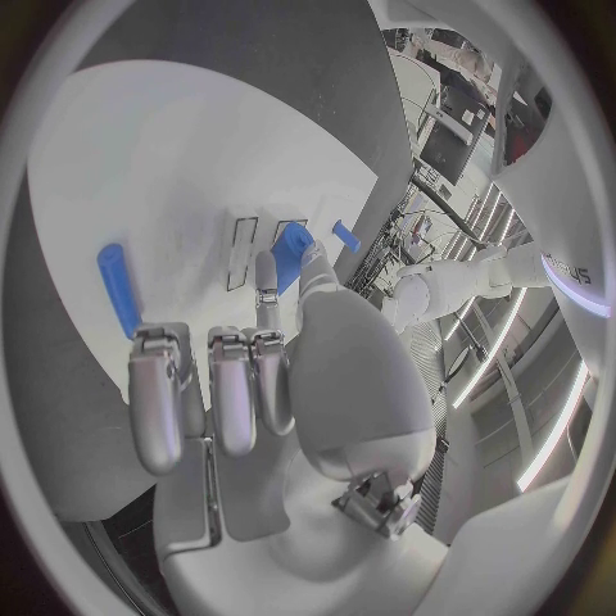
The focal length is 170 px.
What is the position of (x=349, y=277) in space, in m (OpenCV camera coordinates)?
(0.190, -0.095, 0.668)

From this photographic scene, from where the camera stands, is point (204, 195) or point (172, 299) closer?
point (204, 195)

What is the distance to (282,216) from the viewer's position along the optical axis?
149 millimetres

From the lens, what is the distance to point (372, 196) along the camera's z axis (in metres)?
0.310

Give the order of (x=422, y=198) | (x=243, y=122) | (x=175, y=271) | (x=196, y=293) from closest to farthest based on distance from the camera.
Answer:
(x=243, y=122) < (x=175, y=271) < (x=196, y=293) < (x=422, y=198)

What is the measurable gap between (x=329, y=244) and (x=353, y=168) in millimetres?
101

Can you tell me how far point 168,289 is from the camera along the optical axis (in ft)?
0.328

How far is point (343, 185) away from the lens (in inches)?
7.62

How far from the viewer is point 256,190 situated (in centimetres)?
11.1

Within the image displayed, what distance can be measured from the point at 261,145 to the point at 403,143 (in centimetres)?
34.6

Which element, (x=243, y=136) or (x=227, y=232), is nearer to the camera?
(x=243, y=136)

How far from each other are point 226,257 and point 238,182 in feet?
0.151

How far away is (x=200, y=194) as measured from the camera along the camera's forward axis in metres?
0.083

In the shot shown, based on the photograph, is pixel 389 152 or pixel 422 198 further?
pixel 422 198

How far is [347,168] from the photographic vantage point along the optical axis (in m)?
0.177

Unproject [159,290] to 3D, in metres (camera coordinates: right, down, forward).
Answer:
(-0.096, -0.009, 0.094)

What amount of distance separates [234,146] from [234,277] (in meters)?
0.080

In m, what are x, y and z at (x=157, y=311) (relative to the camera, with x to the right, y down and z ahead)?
(-0.105, 0.002, 0.100)

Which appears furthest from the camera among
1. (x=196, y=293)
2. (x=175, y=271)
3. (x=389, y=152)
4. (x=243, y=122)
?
(x=389, y=152)

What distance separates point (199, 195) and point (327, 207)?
0.152 metres

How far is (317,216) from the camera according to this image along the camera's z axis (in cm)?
19.0

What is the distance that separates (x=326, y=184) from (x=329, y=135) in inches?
1.78

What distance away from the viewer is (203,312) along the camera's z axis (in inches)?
5.58
